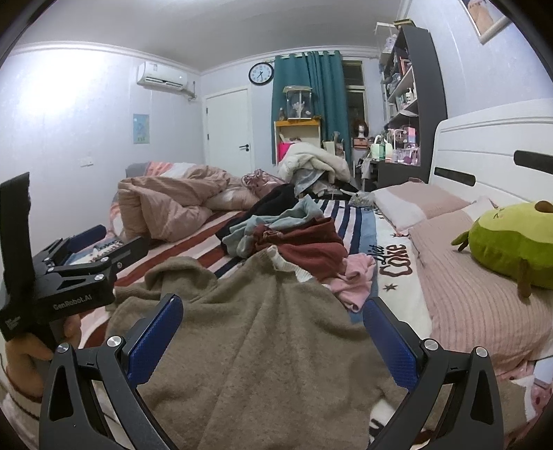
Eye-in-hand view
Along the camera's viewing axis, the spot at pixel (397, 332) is 3 in out.
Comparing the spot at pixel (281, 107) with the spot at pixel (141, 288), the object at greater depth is the spot at pixel (281, 107).
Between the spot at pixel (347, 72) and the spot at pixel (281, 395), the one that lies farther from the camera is the spot at pixel (347, 72).
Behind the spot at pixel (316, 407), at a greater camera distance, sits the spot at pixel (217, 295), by 10 in.
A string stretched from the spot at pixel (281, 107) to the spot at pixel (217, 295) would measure 119 in.
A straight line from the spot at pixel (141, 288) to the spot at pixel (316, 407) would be 18 in long.
